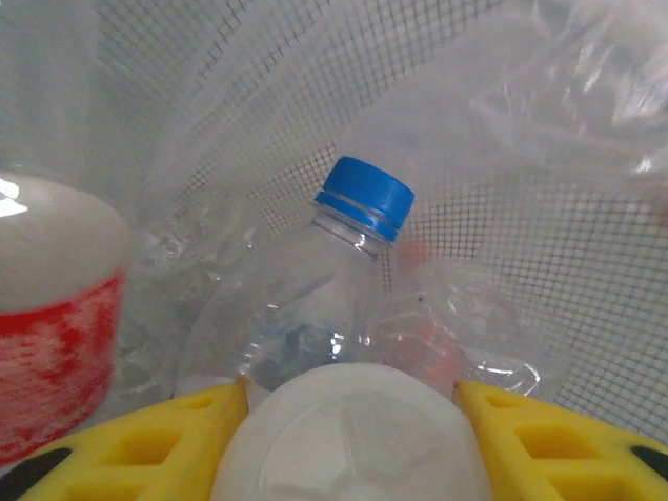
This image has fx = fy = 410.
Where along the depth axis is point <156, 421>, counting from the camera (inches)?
2.9 inches
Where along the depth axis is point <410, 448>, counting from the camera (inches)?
2.8 inches
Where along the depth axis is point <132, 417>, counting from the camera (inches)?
2.9 inches
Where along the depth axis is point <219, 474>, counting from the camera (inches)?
2.8 inches
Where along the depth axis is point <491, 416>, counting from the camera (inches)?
2.8 inches
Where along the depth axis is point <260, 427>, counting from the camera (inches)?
2.8 inches
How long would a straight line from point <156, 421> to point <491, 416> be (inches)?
2.3 inches
